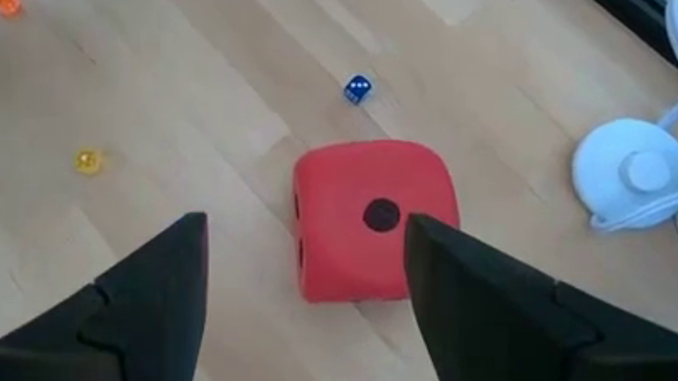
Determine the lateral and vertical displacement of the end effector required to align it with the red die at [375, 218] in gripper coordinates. 1.8 inches right / 2.9 inches down
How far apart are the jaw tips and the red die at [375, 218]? 6.7 inches
